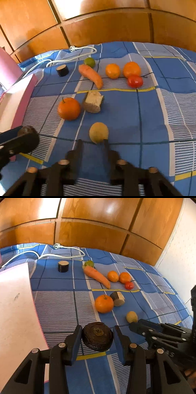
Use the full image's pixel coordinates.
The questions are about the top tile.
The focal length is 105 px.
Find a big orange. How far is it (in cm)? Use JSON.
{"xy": [69, 110], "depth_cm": 15.8}
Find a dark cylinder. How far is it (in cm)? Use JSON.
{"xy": [62, 70], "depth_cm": 27.5}
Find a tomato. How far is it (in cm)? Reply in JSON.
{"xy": [135, 81], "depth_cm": 17.6}
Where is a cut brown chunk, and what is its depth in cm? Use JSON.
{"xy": [93, 102], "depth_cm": 15.6}
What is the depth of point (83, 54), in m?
0.324
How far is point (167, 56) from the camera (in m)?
0.228
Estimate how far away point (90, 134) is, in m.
0.132
